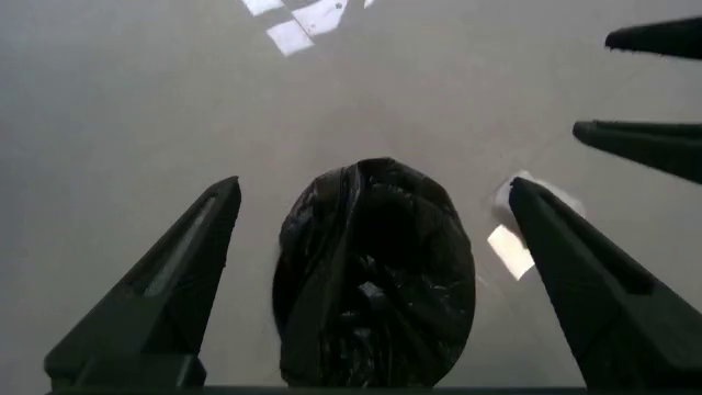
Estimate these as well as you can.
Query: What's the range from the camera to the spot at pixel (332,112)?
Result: 0.693 metres
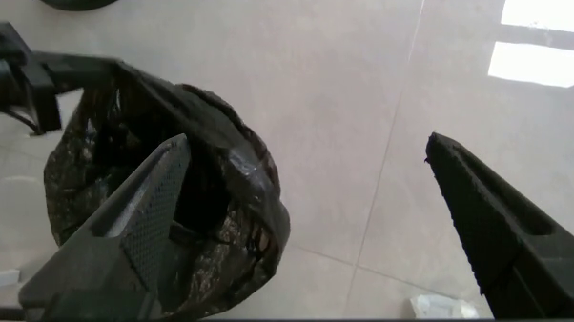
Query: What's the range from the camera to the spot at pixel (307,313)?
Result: 0.521 metres
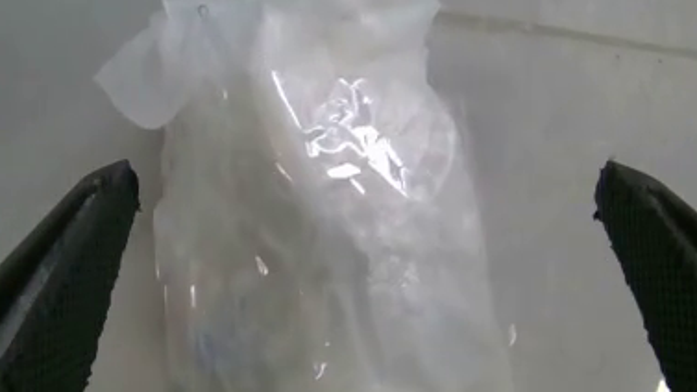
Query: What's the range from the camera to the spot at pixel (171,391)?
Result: 0.192 metres
